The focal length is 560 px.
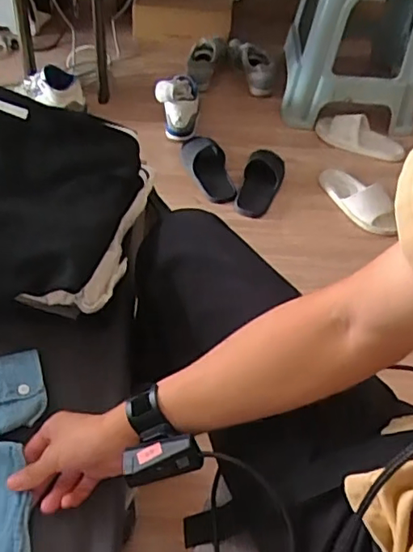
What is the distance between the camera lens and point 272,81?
176.3cm

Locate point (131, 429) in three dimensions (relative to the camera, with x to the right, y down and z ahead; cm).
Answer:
(-7.2, 14.7, 52.3)

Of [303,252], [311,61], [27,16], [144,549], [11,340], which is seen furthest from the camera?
[27,16]

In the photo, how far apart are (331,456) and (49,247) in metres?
0.362

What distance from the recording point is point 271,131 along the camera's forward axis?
1.748 m

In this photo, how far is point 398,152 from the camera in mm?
1622

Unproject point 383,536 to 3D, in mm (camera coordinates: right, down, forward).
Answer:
(124, 183, 387)

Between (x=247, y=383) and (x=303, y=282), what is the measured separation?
3.008ft

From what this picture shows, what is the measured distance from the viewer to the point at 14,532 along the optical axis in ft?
1.751

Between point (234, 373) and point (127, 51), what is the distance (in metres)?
1.756

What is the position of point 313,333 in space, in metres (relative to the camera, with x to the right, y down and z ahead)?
(0.086, 0.046, 0.452)

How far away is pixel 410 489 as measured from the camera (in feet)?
1.318

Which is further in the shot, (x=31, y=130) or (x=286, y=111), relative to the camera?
(x=286, y=111)

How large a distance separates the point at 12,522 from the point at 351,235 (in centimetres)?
110.9

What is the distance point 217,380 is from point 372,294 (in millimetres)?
155

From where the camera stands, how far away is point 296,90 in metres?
1.664

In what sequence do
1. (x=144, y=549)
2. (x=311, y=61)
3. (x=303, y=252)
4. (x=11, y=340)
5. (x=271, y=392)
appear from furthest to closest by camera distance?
(x=311, y=61)
(x=303, y=252)
(x=144, y=549)
(x=11, y=340)
(x=271, y=392)

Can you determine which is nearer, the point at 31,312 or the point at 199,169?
the point at 31,312

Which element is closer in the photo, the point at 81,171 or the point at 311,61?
the point at 81,171

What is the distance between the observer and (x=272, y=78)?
1.753m

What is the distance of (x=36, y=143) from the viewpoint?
721 mm

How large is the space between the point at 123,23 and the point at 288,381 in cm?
211.1

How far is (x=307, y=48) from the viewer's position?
1519mm
